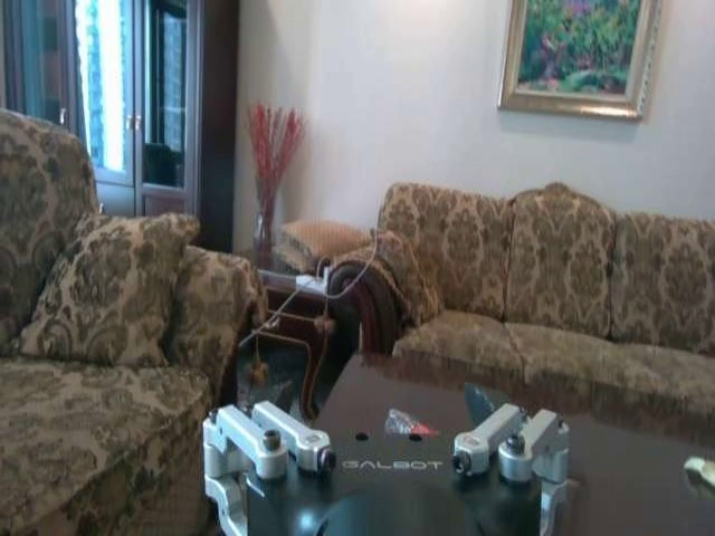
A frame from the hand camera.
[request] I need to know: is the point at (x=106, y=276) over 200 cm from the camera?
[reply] No.
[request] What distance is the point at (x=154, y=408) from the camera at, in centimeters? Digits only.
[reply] 88.2
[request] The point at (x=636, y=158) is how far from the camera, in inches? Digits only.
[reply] 82.8
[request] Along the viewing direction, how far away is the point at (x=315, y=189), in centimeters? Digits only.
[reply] 256.1
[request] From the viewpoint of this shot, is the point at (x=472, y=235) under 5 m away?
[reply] Yes.
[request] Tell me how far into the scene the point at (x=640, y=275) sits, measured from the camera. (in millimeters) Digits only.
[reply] 1859
